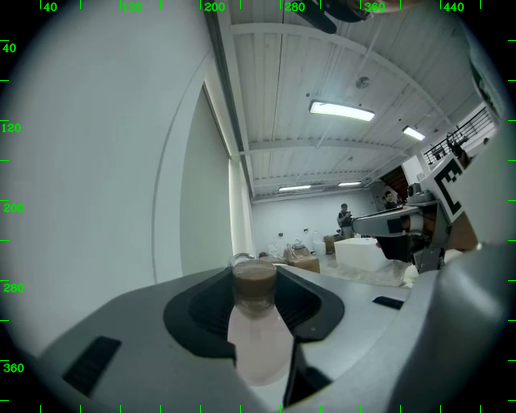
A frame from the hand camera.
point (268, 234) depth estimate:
4.89 m
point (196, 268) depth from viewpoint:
0.64 m
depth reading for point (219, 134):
1.55 m
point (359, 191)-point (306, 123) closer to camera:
point (306, 123)
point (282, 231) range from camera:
4.90 m
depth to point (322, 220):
4.93 m
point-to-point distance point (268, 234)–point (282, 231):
0.58 m
